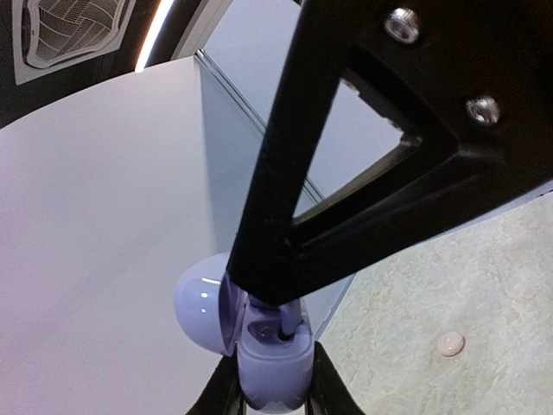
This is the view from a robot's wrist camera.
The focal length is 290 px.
(1) Let me know how far beyond the charging case at [273, 374] the spot at [161, 47] sits along the viewing direction. Measure in metres. Tell me briefly.
Solution: About 2.525 m.
(2) How far would I have to move to get from the spot at [475, 371] to the charging case at [273, 374] in a straight line? Measure in metres. Tell me briefly.
Solution: It comes to 0.482 m.
(3) If I'm looking through this camera, how far away is the spot at [193, 388]? Measure in metres. Tell me briefly.
Solution: Maybe 0.552 m.
(4) Given the spot at [325, 307] and the spot at [294, 281], return the one closer to the camera. Tell me briefly.
Solution: The spot at [294, 281] is closer.
